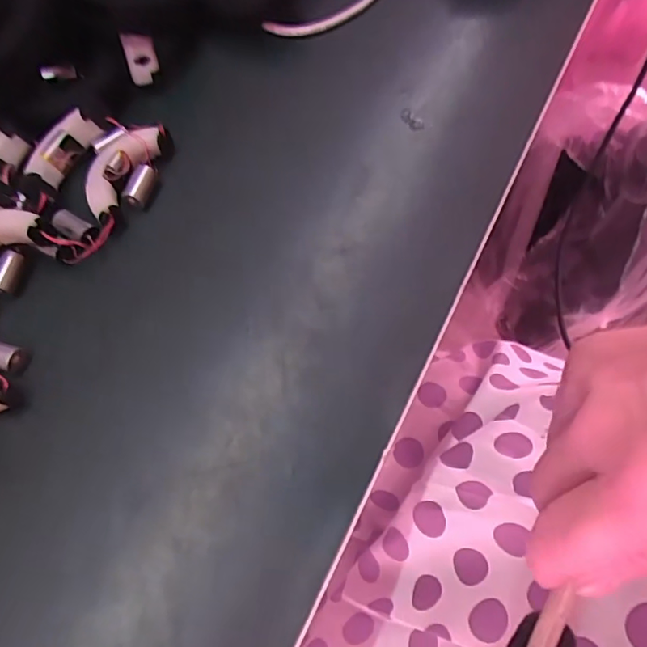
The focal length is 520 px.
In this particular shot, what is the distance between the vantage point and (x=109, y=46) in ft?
0.901

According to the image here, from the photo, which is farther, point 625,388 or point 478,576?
point 478,576

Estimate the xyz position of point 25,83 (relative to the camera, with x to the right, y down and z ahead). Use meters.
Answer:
(-0.164, -0.132, 0.286)

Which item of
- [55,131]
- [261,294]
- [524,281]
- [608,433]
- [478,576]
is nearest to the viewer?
[608,433]

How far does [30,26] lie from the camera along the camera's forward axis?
10.62 inches

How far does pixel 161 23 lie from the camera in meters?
0.274

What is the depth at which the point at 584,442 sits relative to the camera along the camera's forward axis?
0.155 m

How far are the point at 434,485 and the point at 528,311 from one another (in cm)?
67.1

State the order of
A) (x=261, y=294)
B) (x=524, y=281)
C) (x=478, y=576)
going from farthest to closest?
1. (x=524, y=281)
2. (x=261, y=294)
3. (x=478, y=576)

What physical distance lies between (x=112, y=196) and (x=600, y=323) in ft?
2.706

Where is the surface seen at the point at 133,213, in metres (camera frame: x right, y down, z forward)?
(-0.097, -0.056, 0.266)

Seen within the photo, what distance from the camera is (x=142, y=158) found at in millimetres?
264

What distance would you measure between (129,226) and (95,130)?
0.051 m

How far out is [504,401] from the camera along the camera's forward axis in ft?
1.134

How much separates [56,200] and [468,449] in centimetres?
26.7

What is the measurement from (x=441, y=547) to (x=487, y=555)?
2.6cm

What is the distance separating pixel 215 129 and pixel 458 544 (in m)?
0.291

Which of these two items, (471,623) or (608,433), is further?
(471,623)

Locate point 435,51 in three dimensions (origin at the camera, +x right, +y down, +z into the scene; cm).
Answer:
(7.8, -18.9, 36.3)

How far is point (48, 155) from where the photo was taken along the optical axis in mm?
258

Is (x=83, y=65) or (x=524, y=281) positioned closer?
(x=83, y=65)

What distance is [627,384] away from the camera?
0.508ft

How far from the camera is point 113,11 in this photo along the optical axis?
263 mm
